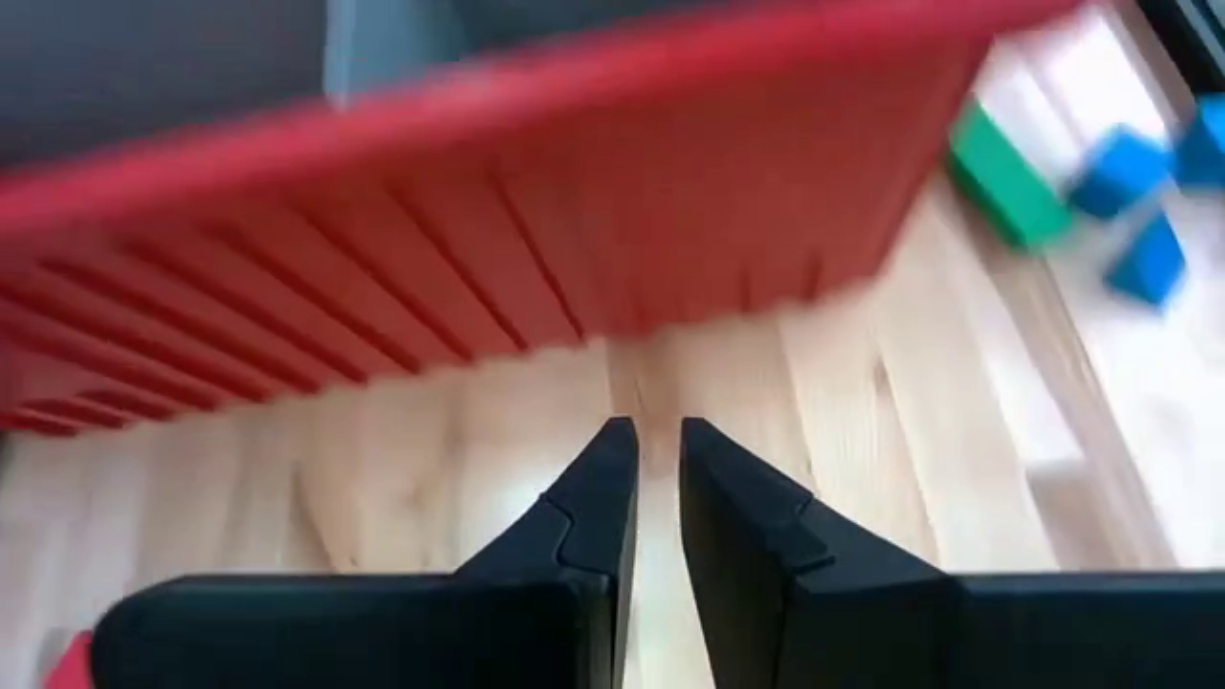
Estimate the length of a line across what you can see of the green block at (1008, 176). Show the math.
Physical size ≈ 3.4 cm
Opposite edges: (978, 203), (1027, 161)
Apparent size = √((1027 − 978)² + (203 − 161)²) = 65 px
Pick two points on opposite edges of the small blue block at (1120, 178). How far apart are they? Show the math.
Physical size ≈ 3.2 cm
Opposite edges: (1092, 151), (1141, 199)
Apparent size = √((1141 − 1092)² + (199 − 151)²) = 69 px
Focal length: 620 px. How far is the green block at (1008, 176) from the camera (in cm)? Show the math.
Depth = focal length × physical size / apparent size = 620 × 3.4 / 65 = 32.4 cm
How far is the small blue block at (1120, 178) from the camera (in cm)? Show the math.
Depth = focal length × physical size / apparent size = 620 × 3.2 / 69 = 28.8 cm
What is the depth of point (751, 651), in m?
0.069
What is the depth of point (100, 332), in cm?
24.7
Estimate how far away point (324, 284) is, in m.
0.233
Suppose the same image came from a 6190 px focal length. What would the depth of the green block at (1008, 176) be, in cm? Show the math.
Depth = focal length × physical size / apparent size = 6190 × 3.4 / 65 = 323.8 cm
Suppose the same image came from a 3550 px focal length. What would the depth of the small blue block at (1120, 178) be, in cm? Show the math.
Depth = focal length × physical size / apparent size = 3550 × 3.2 / 69 = 164.6 cm
